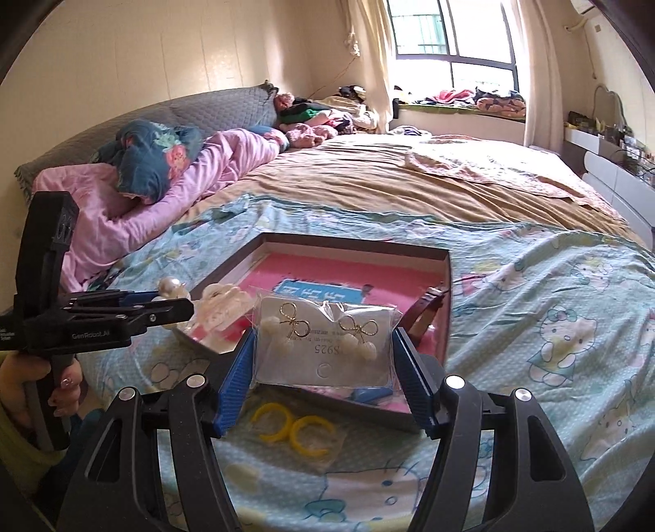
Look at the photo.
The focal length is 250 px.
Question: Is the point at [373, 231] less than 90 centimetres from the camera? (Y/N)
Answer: Y.

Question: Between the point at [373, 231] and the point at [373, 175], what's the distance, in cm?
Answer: Approx. 38.0 centimetres.

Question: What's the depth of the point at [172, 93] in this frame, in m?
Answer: Approx. 1.231 metres.

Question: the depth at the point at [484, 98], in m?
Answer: Approx. 1.752 metres.

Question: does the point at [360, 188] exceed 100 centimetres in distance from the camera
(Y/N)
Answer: N.

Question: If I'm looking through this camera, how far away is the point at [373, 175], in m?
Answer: Approx. 0.741 metres.

